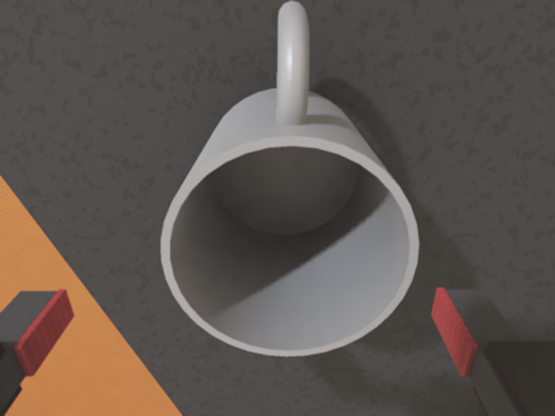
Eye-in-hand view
In the wrist cam, what up/down offset separates the end effector's pointing axis from the spot at <4, 126>? In inches, please. Positive means down.
-0.9
distance gripper fingertips→the mug? In inches, please.
4.4
How far should you strafe to line up with the spot at <4, 126>? In inches, please. Count right as positive.
-5.5
fingers to the spot at <362, 303> how far
In inches, please.
2.2
The spot at <187, 212> — how far ahead of the fingertips along the approach axis? In inches, please.
1.8
Report the horizontal and vertical correction that brings the gripper in line with the spot at <187, 212>. In inches, please. Use signs: + is right and down.
-1.1, -0.3
Tool tip moves 3 in along its heading. Still short of the spot at <4, 126> afterwards?
Yes
